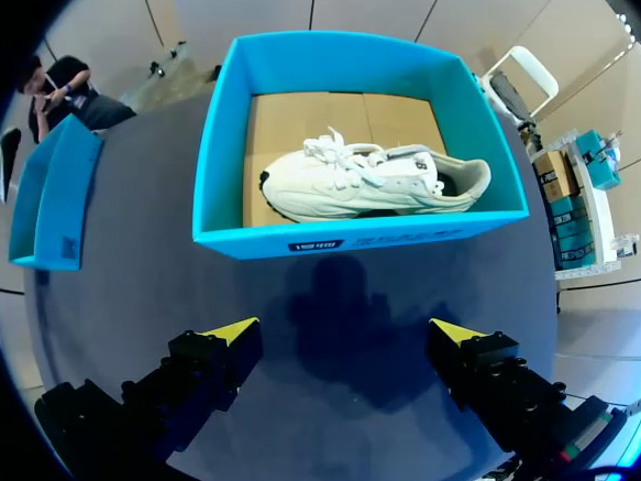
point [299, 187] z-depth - 26.0 cm.
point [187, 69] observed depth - 128.7 cm.
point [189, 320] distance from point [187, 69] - 204.0 cm.
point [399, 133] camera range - 36.1 cm.
